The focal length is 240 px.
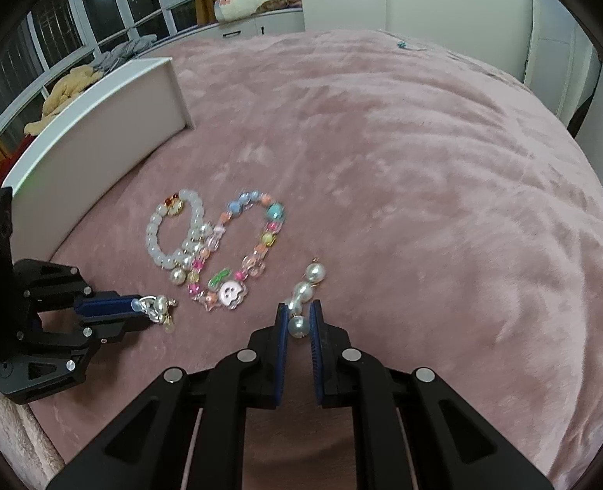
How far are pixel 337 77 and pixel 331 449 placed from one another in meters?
0.389

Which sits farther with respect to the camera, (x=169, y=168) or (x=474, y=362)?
(x=169, y=168)

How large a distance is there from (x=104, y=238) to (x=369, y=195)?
0.242 metres

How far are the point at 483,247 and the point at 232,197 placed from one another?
18.9 centimetres

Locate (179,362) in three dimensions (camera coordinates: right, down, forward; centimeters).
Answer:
(-7.9, 7.6, 12.6)

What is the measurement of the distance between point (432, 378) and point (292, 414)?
0.081 metres

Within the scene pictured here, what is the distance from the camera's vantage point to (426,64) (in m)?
0.282

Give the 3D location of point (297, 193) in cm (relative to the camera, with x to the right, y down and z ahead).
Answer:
(-0.3, -3.8, 17.5)

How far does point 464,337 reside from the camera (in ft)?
0.346

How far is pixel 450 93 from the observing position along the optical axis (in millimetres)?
237

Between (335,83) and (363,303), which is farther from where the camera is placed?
(335,83)

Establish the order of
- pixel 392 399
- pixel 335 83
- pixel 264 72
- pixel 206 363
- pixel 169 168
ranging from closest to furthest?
pixel 392 399, pixel 206 363, pixel 169 168, pixel 335 83, pixel 264 72

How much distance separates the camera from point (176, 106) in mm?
215

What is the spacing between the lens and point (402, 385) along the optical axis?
69 mm

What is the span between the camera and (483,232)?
13.2 cm

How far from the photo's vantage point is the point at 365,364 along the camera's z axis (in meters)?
0.074

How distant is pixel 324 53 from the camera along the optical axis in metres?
0.327
